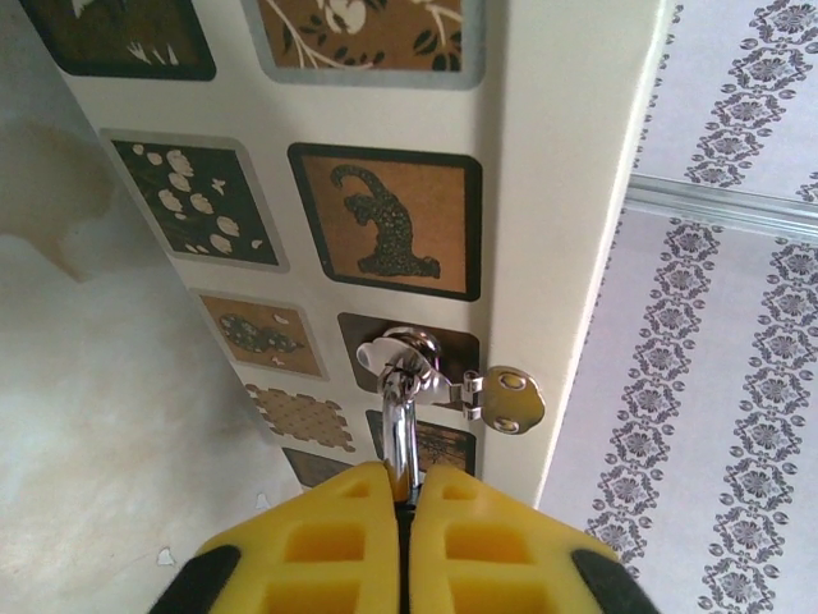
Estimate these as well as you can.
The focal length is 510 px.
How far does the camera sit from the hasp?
Roughly 99mm.
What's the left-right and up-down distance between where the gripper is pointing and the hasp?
Right by 20mm / up by 13mm.
